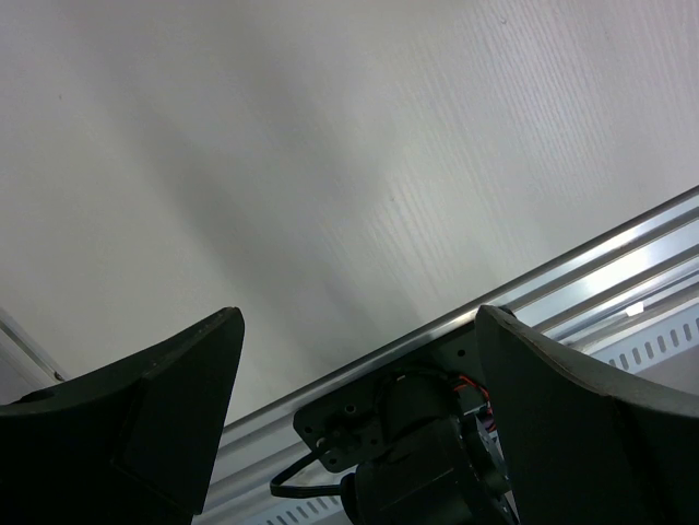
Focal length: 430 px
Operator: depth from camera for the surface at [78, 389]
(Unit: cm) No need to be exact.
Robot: 8cm, roughly.
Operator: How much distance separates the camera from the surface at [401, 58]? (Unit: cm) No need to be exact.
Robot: Close to 26cm.
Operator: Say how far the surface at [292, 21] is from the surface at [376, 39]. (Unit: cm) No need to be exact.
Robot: 5cm or so.
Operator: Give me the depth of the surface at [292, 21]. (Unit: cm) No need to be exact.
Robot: I'd say 25cm.
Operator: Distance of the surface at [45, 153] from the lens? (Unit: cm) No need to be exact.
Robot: I'd estimate 27cm.
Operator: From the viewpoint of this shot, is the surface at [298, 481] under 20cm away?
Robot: No.
